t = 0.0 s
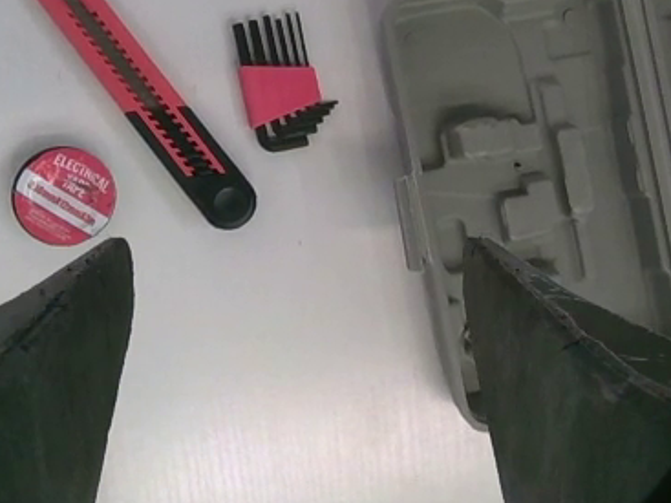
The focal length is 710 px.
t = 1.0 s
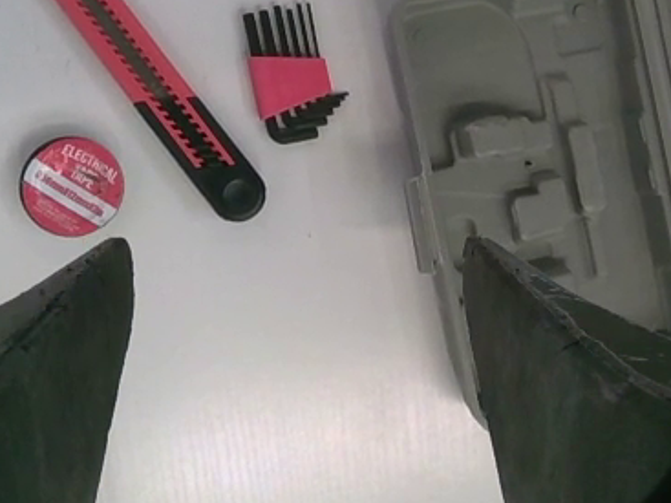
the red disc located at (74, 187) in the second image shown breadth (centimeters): 4.2
